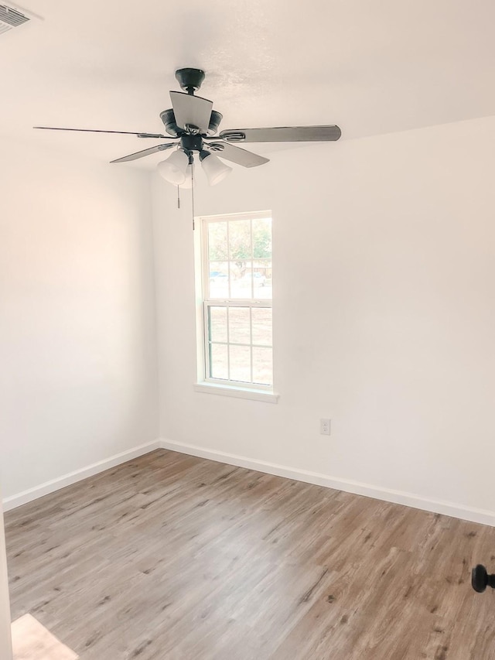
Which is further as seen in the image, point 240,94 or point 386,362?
point 386,362

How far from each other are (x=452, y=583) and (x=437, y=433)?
96 cm

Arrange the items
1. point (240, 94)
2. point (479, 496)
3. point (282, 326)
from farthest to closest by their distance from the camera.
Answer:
point (282, 326) > point (479, 496) > point (240, 94)

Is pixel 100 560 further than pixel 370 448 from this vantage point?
No

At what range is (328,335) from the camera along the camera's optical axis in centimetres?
359

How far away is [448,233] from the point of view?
309cm

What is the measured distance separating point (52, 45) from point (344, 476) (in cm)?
312

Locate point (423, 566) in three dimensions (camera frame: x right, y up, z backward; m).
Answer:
(0.94, -1.26, -2.66)

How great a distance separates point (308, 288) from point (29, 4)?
2.42 meters

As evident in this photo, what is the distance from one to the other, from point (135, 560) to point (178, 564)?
243 mm

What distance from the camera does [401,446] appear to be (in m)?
3.37

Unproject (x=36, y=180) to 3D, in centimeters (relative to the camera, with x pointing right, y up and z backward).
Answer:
(-145, 103, -344)

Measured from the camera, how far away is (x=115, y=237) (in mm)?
4055

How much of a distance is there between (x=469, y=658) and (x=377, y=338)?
6.15 ft

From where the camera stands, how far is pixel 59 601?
7.91 feet

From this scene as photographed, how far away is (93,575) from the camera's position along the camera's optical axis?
2627 mm

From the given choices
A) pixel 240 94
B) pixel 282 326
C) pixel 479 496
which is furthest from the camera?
pixel 282 326

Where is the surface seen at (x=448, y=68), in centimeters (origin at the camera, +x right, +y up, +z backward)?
(90, 117, -223)

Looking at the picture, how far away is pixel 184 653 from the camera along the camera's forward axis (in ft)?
6.79

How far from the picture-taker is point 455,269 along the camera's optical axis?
3082mm

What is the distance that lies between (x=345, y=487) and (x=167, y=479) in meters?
1.36

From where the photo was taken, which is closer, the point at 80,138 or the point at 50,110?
the point at 50,110

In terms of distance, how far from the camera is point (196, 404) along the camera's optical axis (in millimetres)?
4336
